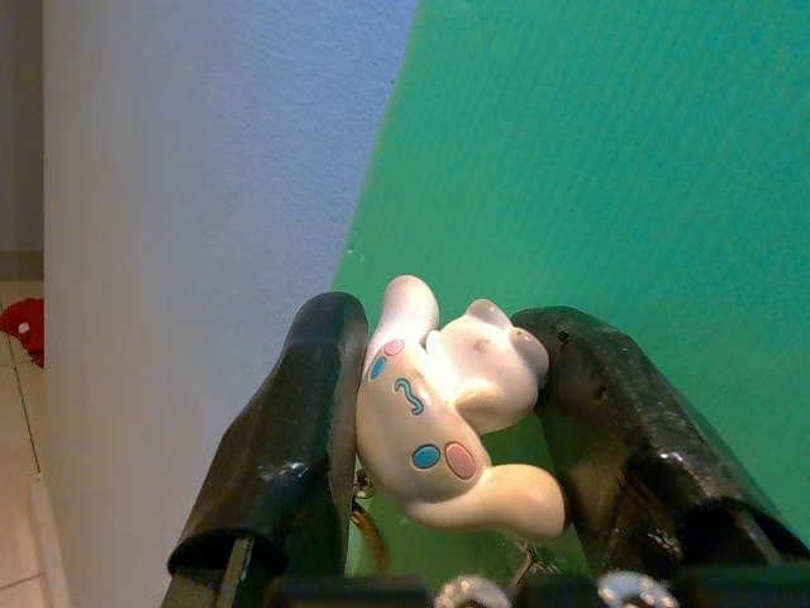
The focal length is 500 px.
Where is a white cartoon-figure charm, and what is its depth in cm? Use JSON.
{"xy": [437, 389], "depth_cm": 7.9}
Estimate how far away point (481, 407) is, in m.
0.081
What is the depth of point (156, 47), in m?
0.302
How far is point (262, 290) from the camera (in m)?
0.214
